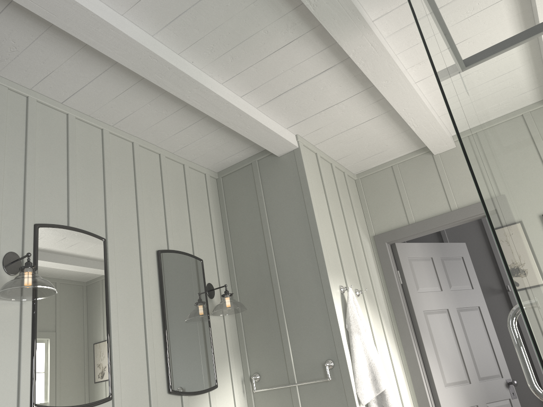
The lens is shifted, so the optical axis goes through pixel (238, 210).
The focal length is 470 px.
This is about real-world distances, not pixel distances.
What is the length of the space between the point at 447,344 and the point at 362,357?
1.20 meters

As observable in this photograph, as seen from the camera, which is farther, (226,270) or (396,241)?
(396,241)

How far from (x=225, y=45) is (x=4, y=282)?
1.55 metres

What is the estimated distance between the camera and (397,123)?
3.41 m

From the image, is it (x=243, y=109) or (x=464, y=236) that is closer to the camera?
(x=243, y=109)

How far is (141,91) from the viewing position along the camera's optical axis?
265 cm

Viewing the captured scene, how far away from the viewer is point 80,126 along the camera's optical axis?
107 inches

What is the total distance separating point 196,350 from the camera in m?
2.86

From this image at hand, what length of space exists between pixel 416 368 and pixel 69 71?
3.08 metres

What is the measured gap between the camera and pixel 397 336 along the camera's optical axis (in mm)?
3625

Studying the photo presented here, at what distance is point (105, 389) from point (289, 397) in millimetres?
1225

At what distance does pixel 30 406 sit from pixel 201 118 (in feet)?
6.10

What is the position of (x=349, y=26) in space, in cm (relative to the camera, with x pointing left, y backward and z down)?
(-54, -227, -89)

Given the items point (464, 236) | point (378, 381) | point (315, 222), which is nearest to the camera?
point (378, 381)

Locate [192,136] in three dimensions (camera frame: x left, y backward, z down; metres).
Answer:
(0.31, -3.17, -0.50)

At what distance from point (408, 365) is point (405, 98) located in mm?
1966

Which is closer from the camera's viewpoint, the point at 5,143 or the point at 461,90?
the point at 461,90

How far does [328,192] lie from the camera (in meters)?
3.47

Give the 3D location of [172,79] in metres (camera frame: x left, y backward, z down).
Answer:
(0.35, -2.45, -0.68)

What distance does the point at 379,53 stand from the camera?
2486 mm

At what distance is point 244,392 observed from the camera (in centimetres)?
312

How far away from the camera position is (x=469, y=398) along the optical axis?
351 cm

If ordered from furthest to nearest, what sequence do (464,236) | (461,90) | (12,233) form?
(464,236), (12,233), (461,90)
